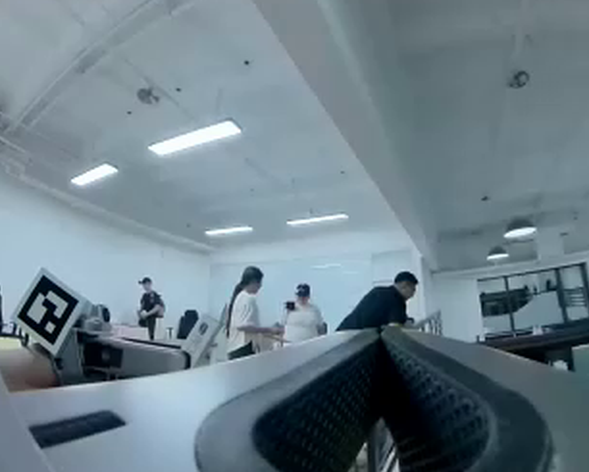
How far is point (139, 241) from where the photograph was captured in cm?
678.9

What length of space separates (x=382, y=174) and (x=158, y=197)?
6.102 meters

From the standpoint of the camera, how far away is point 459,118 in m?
3.200

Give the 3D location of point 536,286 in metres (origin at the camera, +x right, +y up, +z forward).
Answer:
(6.068, -1.561, 5.865)

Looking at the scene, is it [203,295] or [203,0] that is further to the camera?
[203,295]

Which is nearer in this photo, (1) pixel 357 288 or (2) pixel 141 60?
(2) pixel 141 60

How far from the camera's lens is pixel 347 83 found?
1.200 meters

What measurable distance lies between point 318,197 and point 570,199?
6.030 m

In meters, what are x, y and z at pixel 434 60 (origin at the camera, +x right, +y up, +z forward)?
(1.372, 1.821, 2.417)

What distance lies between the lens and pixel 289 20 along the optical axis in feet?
2.953

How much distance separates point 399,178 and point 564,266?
7012 mm

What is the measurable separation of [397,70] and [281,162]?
2.759 metres

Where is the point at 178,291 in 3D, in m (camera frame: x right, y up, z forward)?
(-2.883, -1.391, 7.396)

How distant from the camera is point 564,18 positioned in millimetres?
1453

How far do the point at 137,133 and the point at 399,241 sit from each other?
5313 millimetres

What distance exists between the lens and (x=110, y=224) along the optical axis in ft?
20.553

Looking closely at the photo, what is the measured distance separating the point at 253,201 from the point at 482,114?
5074mm

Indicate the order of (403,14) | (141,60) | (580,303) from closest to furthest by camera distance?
(403,14)
(141,60)
(580,303)

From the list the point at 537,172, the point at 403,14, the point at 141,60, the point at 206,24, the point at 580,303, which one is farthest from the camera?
the point at 580,303

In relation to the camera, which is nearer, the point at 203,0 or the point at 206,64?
the point at 203,0

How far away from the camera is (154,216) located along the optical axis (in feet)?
22.098

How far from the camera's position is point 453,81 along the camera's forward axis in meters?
2.634

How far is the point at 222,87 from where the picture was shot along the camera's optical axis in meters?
3.296
